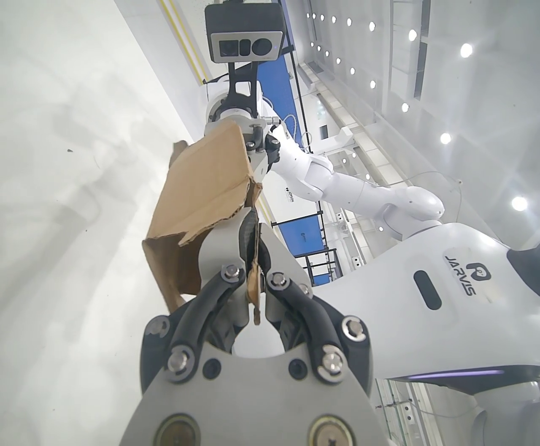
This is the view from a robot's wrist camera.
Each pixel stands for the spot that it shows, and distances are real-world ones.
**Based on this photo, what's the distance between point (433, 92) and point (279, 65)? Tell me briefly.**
Just about 3.16 metres.

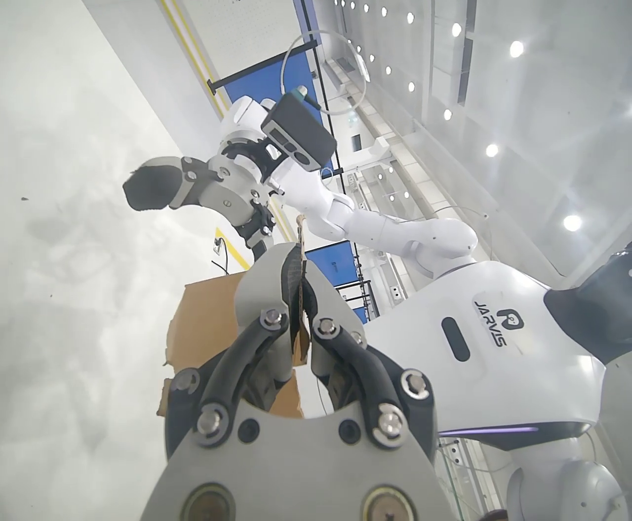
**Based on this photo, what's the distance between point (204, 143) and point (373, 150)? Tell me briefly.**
Just about 5.08 metres.

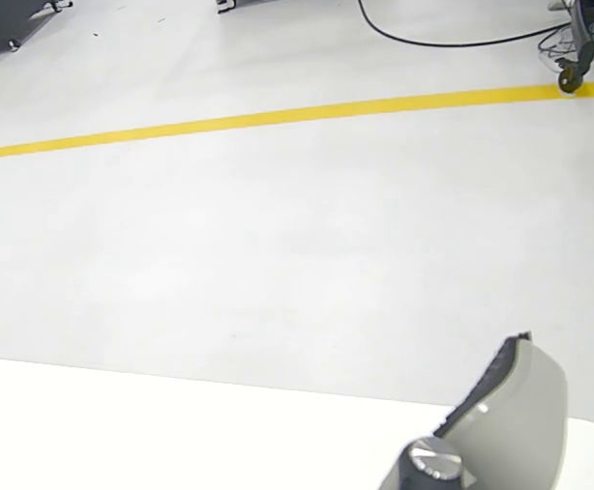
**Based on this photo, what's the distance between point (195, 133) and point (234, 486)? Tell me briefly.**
Just about 1.73 metres.

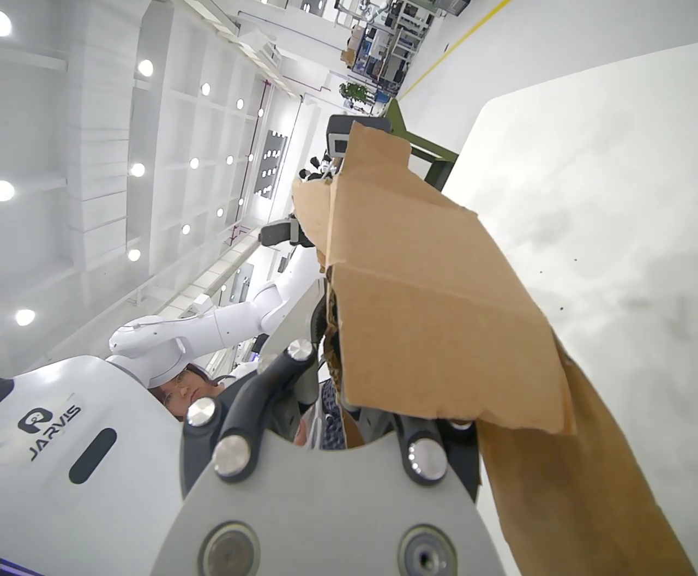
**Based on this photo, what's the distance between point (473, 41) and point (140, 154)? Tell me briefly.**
Just about 4.67 metres.

